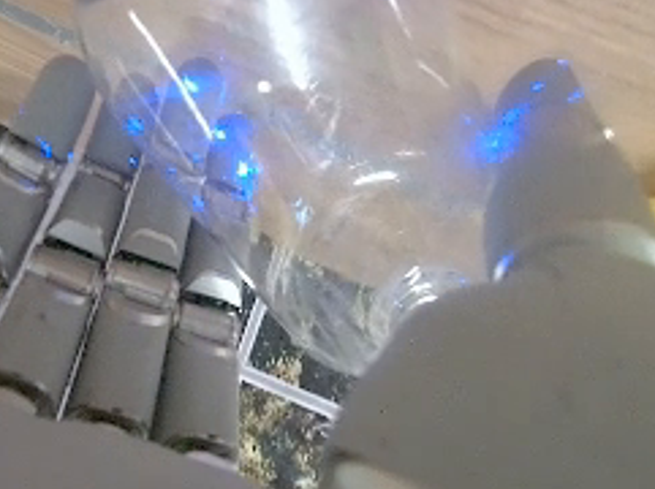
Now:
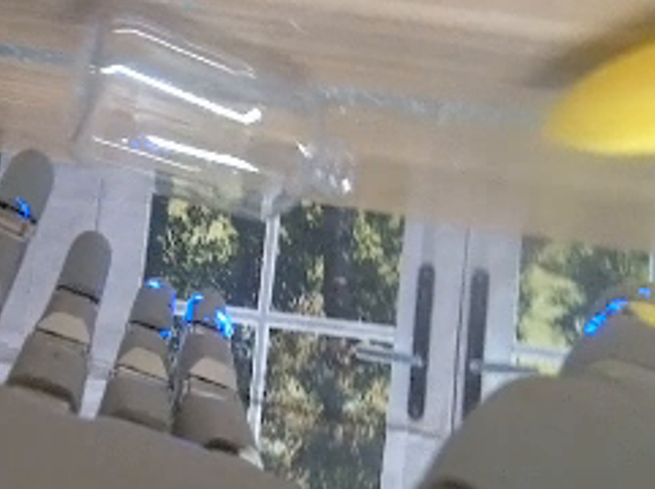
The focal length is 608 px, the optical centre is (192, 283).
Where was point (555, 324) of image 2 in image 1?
hidden
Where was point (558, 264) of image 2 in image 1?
hidden
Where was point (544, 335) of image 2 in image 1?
hidden
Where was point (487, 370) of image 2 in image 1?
out of view
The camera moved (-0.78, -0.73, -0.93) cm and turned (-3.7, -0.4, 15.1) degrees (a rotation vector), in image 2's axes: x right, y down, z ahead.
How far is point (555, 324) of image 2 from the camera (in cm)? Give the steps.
Same point in image 1: hidden, so can't triangulate
Depth ≈ 53.8 cm
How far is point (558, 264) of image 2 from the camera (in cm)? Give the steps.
Same point in image 1: hidden, so can't triangulate
Depth ≈ 54.1 cm
